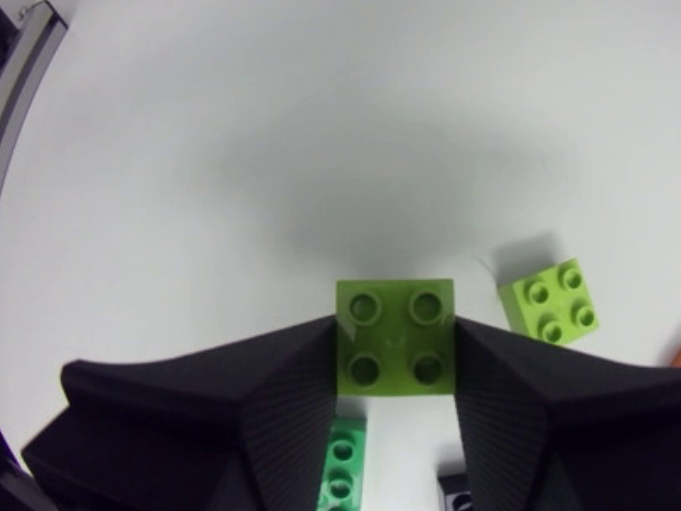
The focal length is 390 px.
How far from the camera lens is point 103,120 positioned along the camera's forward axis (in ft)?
0.61

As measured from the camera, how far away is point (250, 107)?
0.18 m

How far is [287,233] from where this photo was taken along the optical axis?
0.16 meters

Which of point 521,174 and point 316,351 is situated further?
point 521,174

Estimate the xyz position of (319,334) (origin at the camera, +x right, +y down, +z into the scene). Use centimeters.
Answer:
(-0.5, 1.8, 8.5)

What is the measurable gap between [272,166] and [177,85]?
82mm

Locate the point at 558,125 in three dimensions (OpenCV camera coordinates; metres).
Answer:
(0.109, -0.065, 0.163)

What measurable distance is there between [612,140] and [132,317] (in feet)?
0.85

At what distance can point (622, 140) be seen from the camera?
0.519ft

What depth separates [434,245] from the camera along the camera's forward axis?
157 mm

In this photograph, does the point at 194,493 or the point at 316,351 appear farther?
the point at 316,351

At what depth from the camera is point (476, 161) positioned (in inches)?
6.40

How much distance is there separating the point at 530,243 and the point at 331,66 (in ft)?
0.43

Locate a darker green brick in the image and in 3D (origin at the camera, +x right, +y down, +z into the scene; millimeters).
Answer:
[337,483], at (-4, 83, 122)

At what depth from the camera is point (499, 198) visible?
0.520ft

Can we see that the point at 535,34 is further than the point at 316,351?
Yes

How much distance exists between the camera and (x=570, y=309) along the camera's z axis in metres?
0.13

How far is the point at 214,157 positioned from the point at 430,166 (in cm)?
10.2
